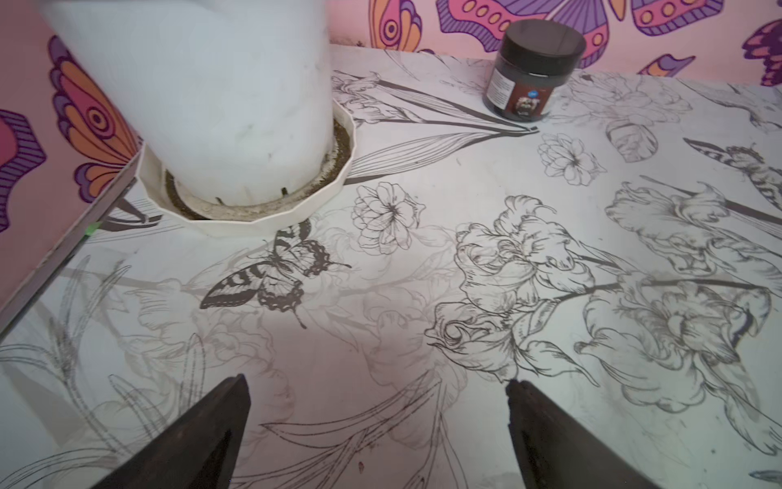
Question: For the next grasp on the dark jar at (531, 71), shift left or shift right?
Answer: right

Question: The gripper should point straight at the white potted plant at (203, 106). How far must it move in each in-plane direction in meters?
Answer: 0.089 m to the left, 0.082 m up

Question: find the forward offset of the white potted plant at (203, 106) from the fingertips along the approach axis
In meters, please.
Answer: 0.091 m

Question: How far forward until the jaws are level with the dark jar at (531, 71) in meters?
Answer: 0.215 m

